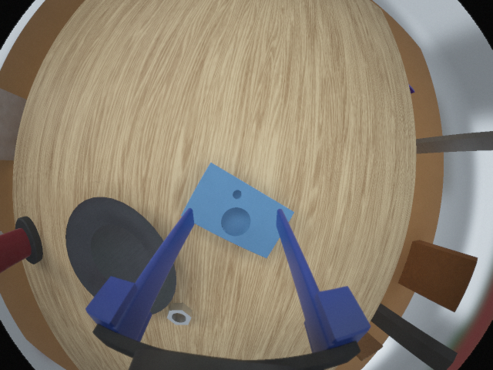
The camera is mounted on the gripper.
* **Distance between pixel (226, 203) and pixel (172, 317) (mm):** 187 mm
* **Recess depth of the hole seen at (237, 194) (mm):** 4 mm
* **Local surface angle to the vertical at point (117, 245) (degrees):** 90°
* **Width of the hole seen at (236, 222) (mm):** 32 mm
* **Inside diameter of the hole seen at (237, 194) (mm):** 10 mm
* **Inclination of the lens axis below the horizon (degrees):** 78°
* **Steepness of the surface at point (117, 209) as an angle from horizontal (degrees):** 29°
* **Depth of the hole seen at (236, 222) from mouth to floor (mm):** 9 mm
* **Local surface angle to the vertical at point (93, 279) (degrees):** 62°
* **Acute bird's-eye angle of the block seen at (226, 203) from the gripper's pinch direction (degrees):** 30°
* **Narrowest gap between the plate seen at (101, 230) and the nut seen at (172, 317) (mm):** 11 mm
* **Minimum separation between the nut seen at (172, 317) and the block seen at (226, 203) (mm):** 126 mm
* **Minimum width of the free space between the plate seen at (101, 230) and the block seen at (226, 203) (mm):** 34 mm
